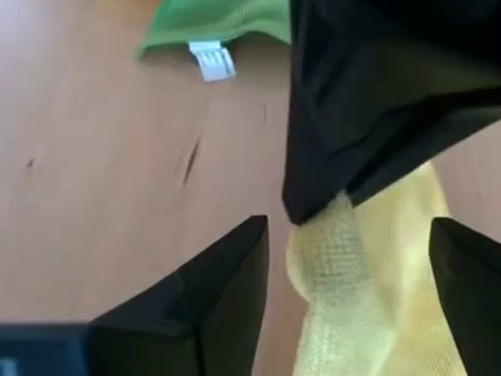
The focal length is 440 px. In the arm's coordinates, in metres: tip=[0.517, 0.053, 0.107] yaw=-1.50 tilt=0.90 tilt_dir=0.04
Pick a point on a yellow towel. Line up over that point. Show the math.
Yellow towel: at (357, 331)
Spot straight below the gripper: (337, 260)
Error right in the image ~ 0.007 m
Error up in the image ~ -0.015 m
Image right, in the arm's axes = (cos(yaw), sin(yaw)) = (cos(-1.50), sin(-1.50)) = (0.071, -0.997)
Image up, in the arm's axes = (-sin(yaw), cos(yaw)) = (0.997, 0.071)
Move = error right * image right + error up * image up = 0.007 * (0.071, -0.997) + (-0.015) * (0.997, 0.071) = (-0.014, -0.008) m
Target = tip + move = (0.517, 0.053) + (-0.014, -0.008) = (0.503, 0.045) m
Length of the move = sqrt((-0.014)**2 + (-0.008)**2) = 0.016 m
Already lined up (within 0.02 m)? 0.016 < 0.02, so yes
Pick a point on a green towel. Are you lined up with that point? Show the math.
Green towel: at (226, 0)
Spot straight below the gripper: (337, 260)
Error right in the image ~ -0.054 m
Error up in the image ~ 0.191 m
Image right, in the arm's axes = (cos(yaw), sin(yaw)) = (cos(-1.50), sin(-1.50)) = (0.071, -0.997)
Image up, in the arm's axes = (-sin(yaw), cos(yaw)) = (0.997, 0.071)
Move = error right * image right + error up * image up = -0.054 * (0.071, -0.997) + 0.191 * (0.997, 0.071) = (0.187, 0.067) m
Target = tip + move = (0.517, 0.053) + (0.187, 0.067) = (0.704, 0.120) m
Length of the move = sqrt(0.187**2 + 0.067**2) = 0.199 m
Lined up (within 0.02 m)? 0.199 >= 0.02, so no
